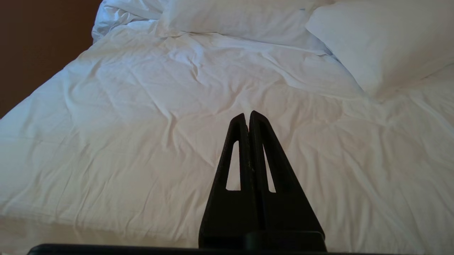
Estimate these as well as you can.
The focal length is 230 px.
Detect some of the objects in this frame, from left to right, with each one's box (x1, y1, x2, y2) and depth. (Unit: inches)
- white pillow: [156, 0, 327, 50], 35.0 in
- white pillow: [306, 0, 454, 99], 25.6 in

